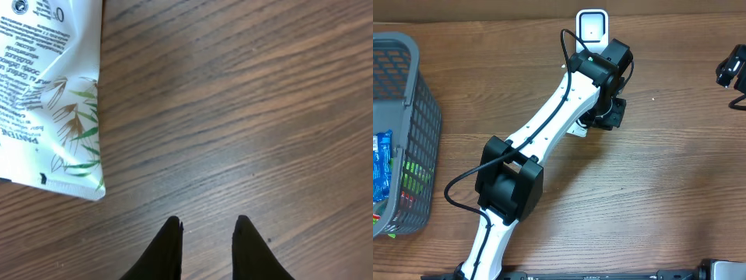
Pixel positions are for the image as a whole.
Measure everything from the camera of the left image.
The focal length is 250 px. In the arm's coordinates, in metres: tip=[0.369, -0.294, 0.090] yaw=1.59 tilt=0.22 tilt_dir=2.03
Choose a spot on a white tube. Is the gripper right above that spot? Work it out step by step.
White tube: pixel (43, 92)
Where the gripper would land: (176, 141)
Error right in the image ≈ -0.067 m
Error up in the image ≈ 0.042 m
Image right, in the arm's axes = (cos(yaw), sin(yaw)) = (cos(1.59), sin(1.59)) = (-0.019, 1.000)
Image up, in the arm's axes = (-sin(yaw), cos(yaw)) = (-1.000, -0.019)
Move = error right × image right + error up × image up = -0.067 × (-0.019, 1.000) + 0.042 × (-1.000, -0.019) = (-0.041, -0.068) m
New position = tip + move = (0.369, -0.294) + (-0.041, -0.068) = (0.328, -0.362) m
Length of the move = √((-0.041)² + (-0.068)²) = 0.079 m
Lined up (within 0.02 m)? 0.079 ≥ 0.02, so no
